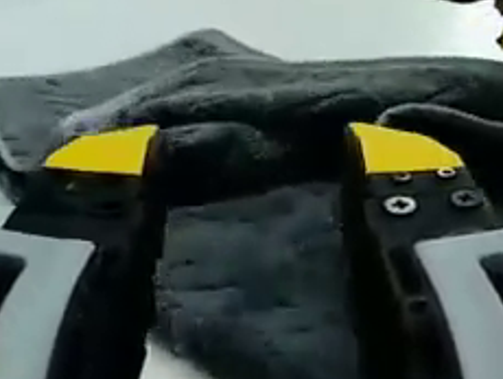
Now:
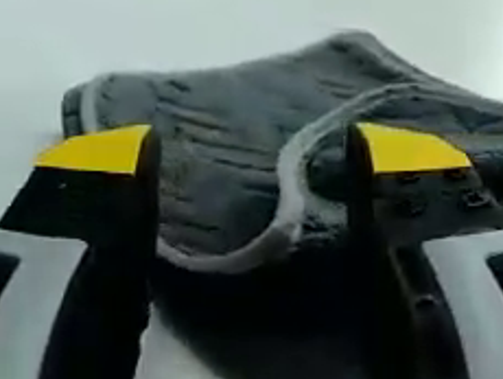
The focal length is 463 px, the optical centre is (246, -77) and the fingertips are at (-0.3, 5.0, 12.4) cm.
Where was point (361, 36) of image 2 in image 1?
[208, 32]
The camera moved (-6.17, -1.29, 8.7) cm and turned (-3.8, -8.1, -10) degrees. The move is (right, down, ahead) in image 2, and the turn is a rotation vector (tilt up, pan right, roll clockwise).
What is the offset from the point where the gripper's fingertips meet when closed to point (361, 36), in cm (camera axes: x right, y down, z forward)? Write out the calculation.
In image 1: (208, 32)
Lens distortion: too large to triangulate
Estimated depth: about 31.1 cm
Right of the camera: about 8.1 cm
Down from the camera: about 7.9 cm
Offset = (right, down, depth) - fingertips = (8.1, 7.9, 31.1) - (-0.3, 5.0, 12.4) = (8.4, 2.9, 18.7) cm
Is that point where the fingertips would close? no
